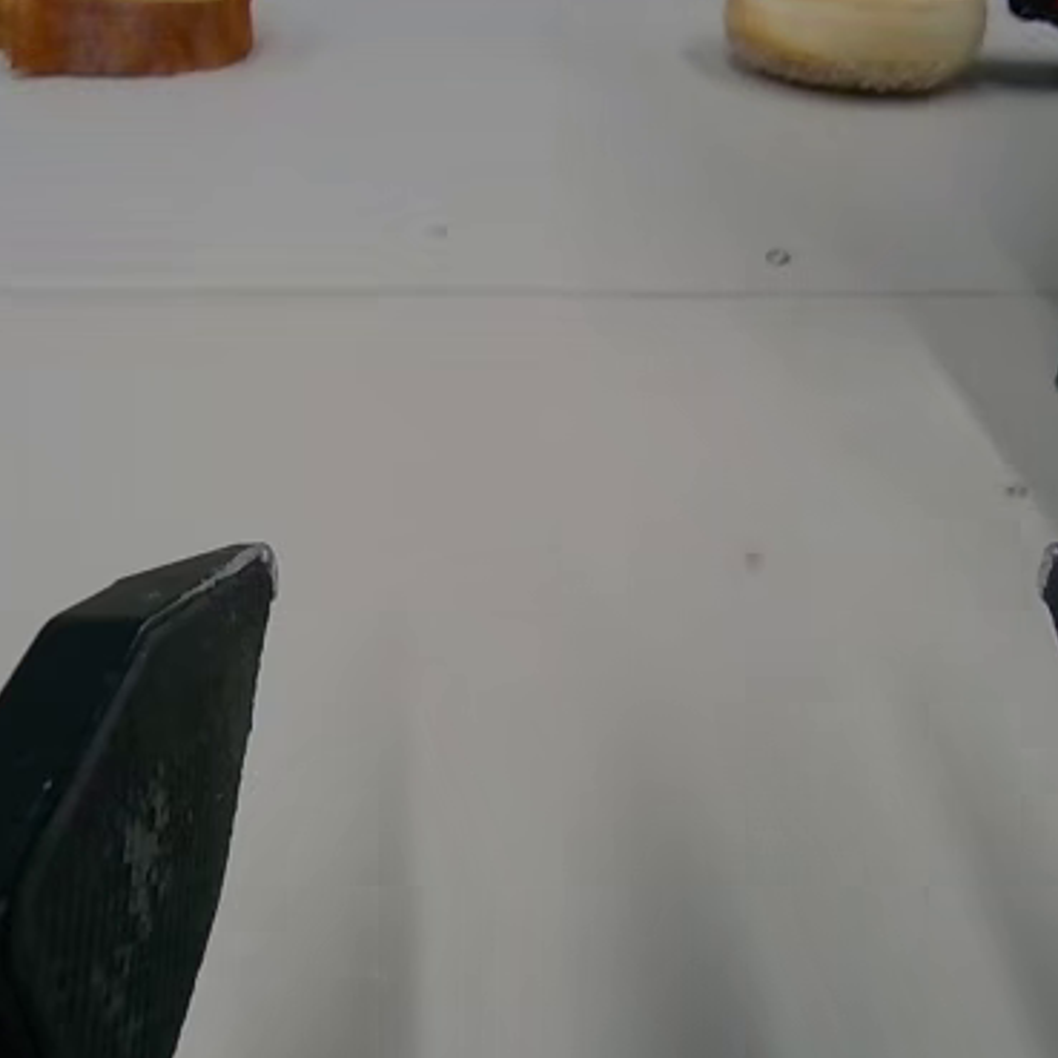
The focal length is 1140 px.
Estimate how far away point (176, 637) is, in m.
0.078
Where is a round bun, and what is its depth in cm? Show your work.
Location: (821, 15)
Endpoints: (726, 9), (986, 29)
Span in pixels = √((986 - 726)² + (29 - 9)²) = 261 px
Real span ≈ 9.0 cm
Depth = focal length × real span / span in pixels = 1140 × 9.0 / 261 = 39.3 cm
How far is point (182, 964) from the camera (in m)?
0.077
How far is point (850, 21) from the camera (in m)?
0.376
